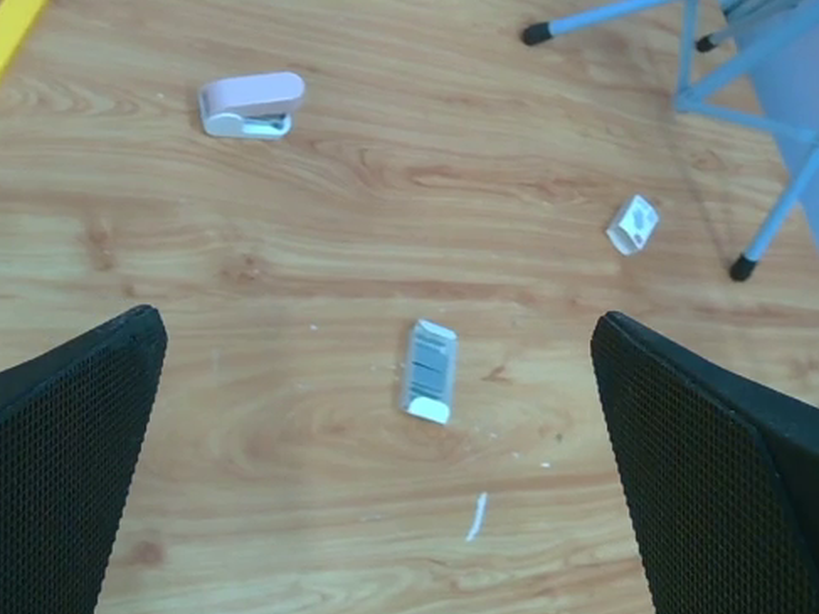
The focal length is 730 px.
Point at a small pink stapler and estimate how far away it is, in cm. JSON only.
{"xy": [248, 103], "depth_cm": 46.7}
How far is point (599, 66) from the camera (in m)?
0.756
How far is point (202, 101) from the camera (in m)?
0.479
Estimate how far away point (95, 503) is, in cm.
11.4
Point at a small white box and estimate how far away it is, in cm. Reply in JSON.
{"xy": [634, 222], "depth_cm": 64.8}
